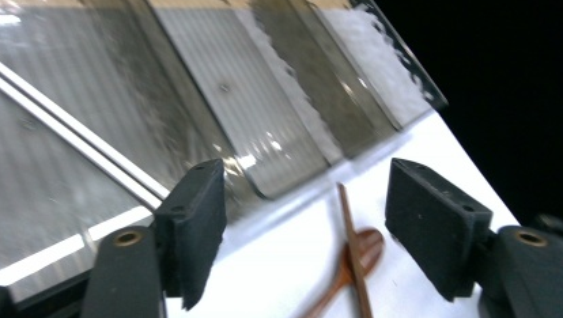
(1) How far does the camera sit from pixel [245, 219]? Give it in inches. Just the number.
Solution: 10.3
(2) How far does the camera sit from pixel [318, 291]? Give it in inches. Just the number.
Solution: 10.5
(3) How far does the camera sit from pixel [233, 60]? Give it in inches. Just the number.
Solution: 13.2
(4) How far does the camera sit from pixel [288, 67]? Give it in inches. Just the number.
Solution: 15.0
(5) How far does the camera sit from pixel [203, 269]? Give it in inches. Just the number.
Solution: 3.1
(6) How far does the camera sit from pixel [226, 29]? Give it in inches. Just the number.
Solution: 13.8
